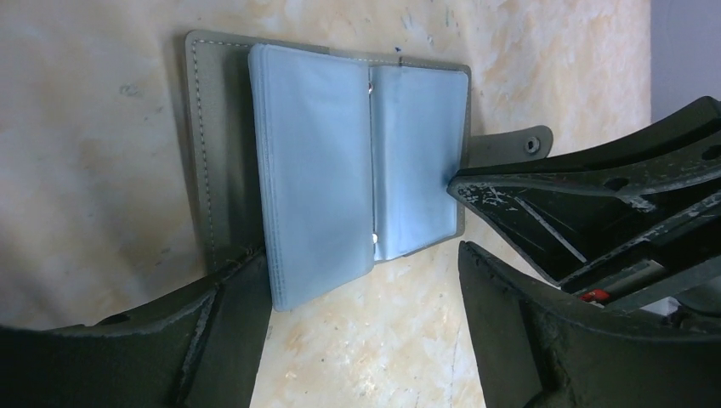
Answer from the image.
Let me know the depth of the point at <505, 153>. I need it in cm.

Roughly 21.6 cm.

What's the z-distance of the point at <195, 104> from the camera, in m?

Roughly 0.130 m.

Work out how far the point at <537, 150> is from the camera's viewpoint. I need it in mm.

Roughly 200 mm.

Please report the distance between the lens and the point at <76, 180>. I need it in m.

Roughly 0.112 m.

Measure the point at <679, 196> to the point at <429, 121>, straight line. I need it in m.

Roughly 0.113 m.

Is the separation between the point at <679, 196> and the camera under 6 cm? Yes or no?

No.

